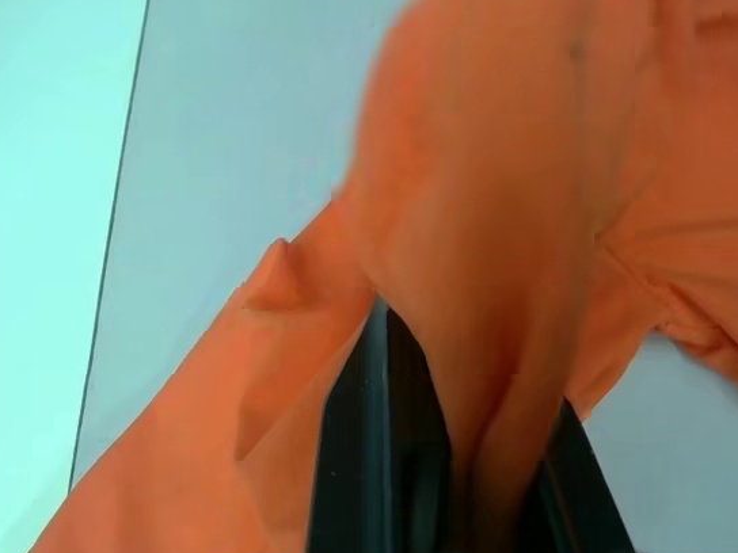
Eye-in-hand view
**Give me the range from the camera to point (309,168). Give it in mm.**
Maybe 236 mm.

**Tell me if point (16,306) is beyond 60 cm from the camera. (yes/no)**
No.

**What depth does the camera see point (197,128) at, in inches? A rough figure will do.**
10 in, roughly.

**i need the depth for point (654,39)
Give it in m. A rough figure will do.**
0.17 m.

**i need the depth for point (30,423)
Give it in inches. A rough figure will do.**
It's 9 in away.

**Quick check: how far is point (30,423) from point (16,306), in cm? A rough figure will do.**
I get 6 cm.

